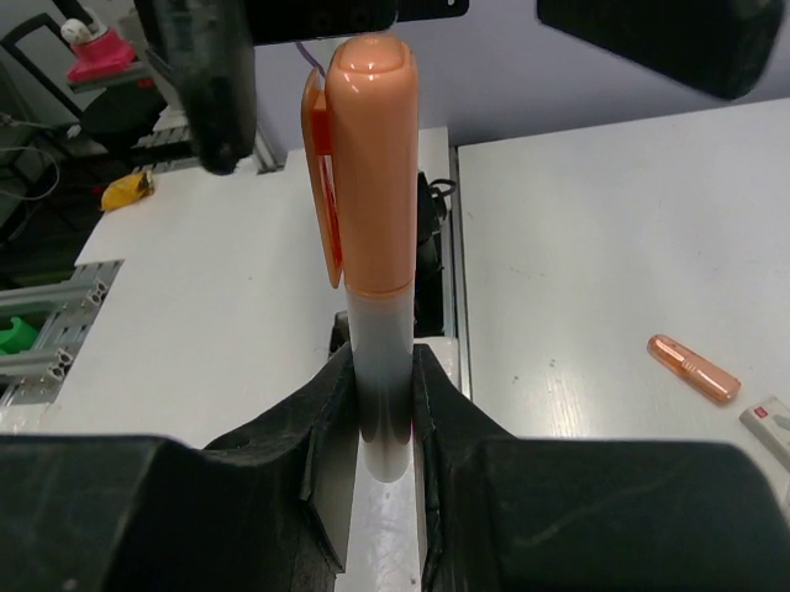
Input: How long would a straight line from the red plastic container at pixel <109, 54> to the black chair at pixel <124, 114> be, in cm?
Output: 36.9
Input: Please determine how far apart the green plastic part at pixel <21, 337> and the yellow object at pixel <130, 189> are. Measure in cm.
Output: 28.9
